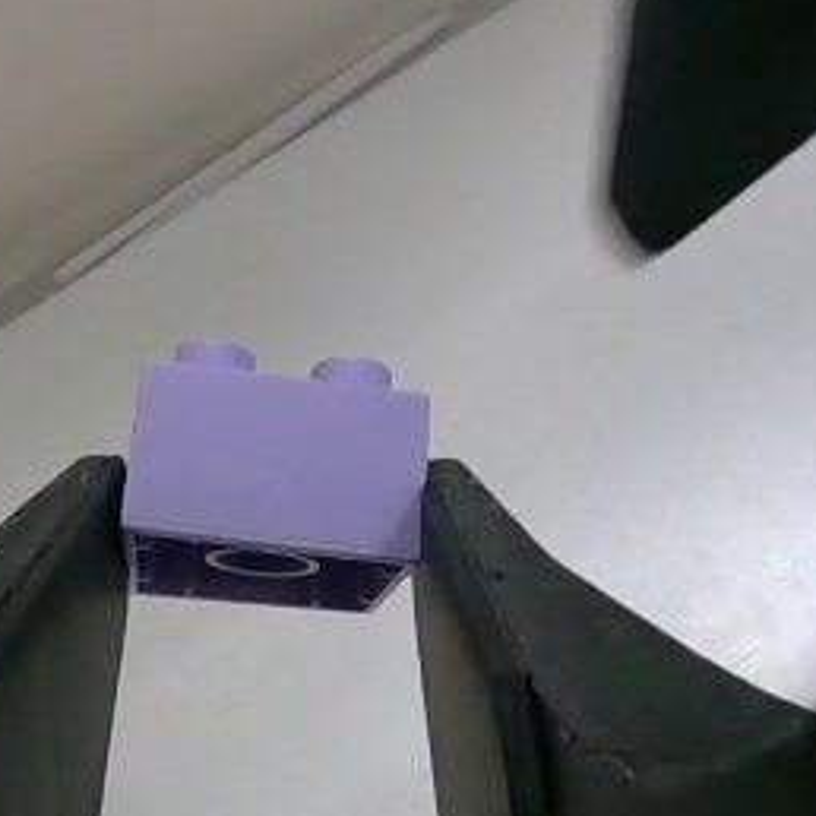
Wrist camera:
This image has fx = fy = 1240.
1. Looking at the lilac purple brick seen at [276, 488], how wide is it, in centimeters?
3 centimeters
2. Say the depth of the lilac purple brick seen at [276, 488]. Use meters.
0.13 meters
